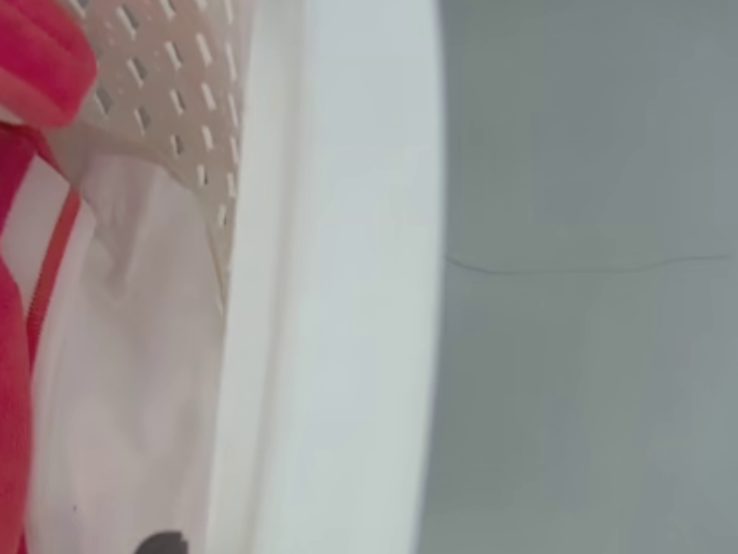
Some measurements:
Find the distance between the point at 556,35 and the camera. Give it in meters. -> 0.22 meters
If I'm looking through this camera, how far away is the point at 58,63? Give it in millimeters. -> 144 millimeters
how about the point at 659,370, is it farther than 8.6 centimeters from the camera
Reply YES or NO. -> YES
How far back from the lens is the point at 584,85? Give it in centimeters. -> 22 centimeters
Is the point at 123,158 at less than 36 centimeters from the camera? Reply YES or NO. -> YES
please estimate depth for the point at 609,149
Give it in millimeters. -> 216 millimeters
